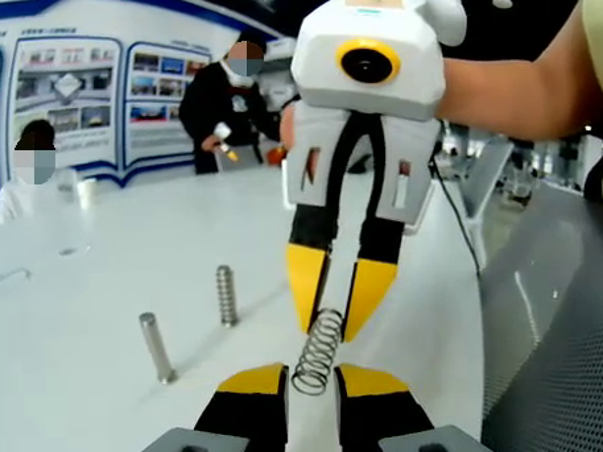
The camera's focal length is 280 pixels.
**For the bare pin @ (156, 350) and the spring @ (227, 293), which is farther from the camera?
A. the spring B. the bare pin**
A.

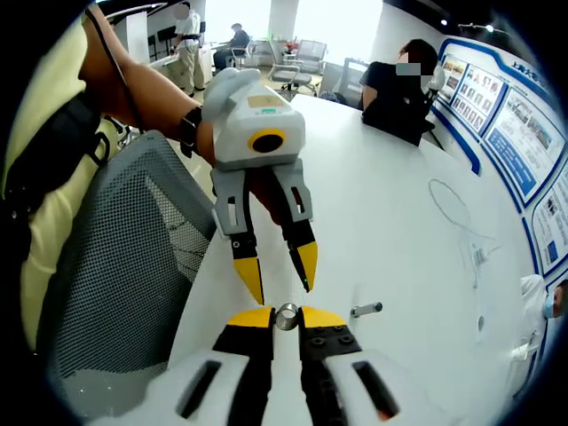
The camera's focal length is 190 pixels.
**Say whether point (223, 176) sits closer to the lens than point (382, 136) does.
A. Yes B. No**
A.

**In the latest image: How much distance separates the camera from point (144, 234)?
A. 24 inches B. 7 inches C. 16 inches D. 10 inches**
B.

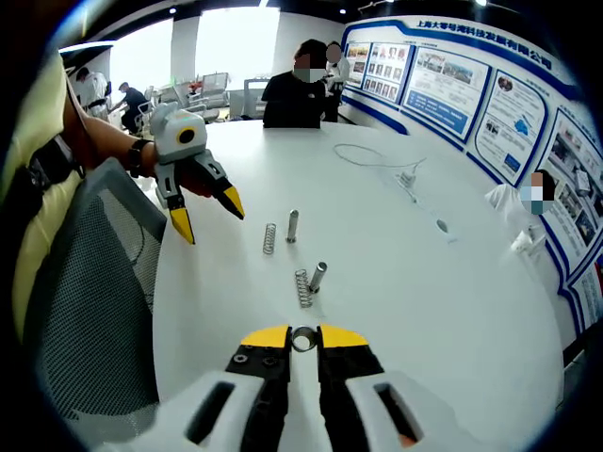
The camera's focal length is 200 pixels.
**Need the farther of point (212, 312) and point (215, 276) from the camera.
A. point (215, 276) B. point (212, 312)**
A.

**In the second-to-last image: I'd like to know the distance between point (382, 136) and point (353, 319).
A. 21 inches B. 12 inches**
A.

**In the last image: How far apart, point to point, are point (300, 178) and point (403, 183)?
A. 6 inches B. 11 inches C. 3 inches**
B.

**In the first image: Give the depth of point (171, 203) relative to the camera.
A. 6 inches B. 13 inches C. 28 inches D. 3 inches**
C.

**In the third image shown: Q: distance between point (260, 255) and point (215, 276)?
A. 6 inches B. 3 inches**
B.

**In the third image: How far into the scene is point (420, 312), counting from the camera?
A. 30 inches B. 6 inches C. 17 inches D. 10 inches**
D.

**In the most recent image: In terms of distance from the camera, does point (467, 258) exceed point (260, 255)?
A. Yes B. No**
A.

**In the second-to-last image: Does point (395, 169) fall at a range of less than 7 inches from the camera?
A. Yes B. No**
B.

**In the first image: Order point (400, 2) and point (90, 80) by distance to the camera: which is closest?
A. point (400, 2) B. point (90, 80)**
A.

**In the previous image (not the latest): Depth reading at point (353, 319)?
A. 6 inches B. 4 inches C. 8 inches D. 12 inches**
C.

